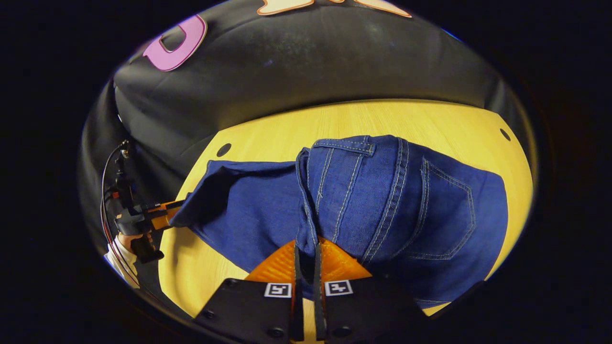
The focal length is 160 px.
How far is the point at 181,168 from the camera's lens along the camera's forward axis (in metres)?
0.750

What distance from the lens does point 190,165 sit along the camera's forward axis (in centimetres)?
76.1

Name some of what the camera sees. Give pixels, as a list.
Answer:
- dark blue denim jeans (406, 210)
